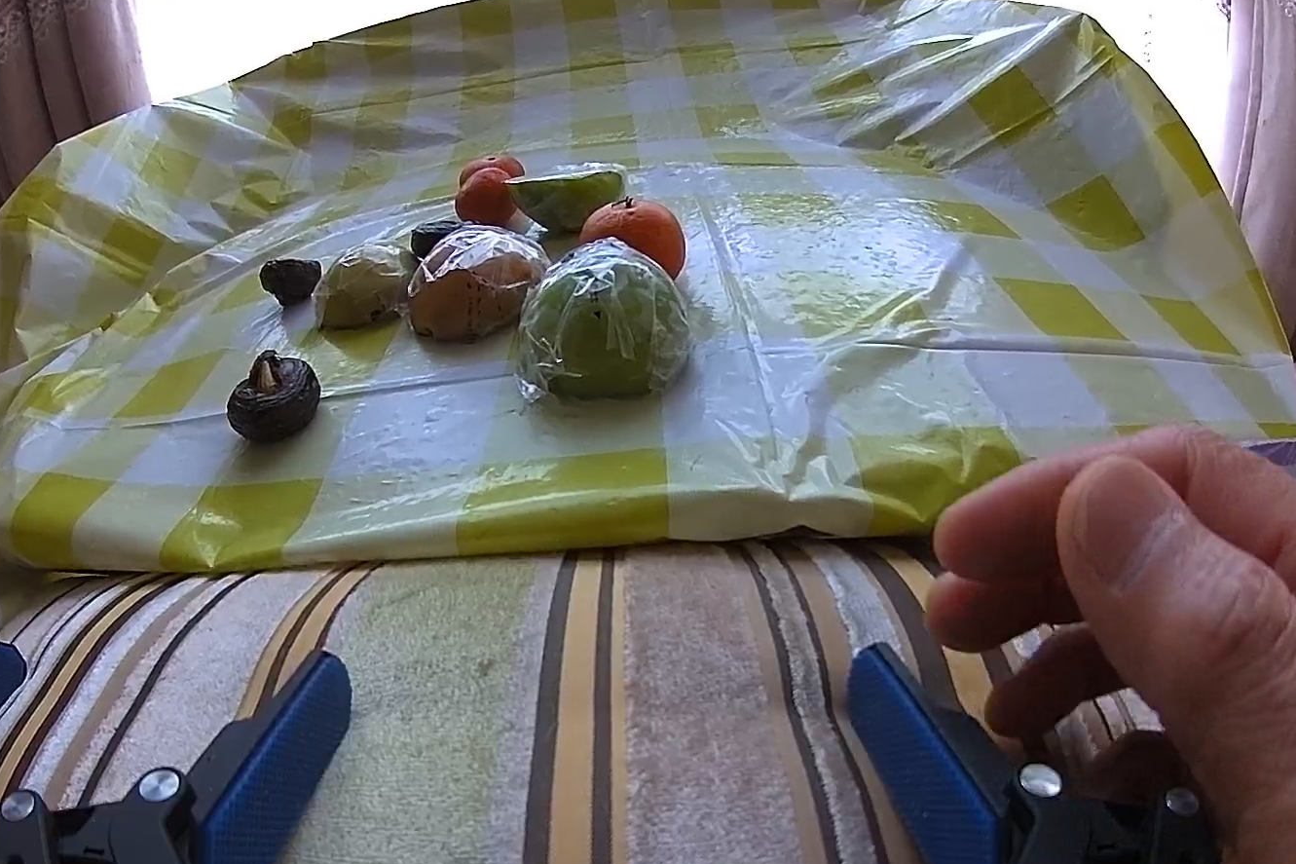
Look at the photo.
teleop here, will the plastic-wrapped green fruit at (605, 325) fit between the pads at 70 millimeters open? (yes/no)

Yes

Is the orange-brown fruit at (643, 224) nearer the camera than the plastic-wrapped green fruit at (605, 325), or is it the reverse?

I'd say the plastic-wrapped green fruit.

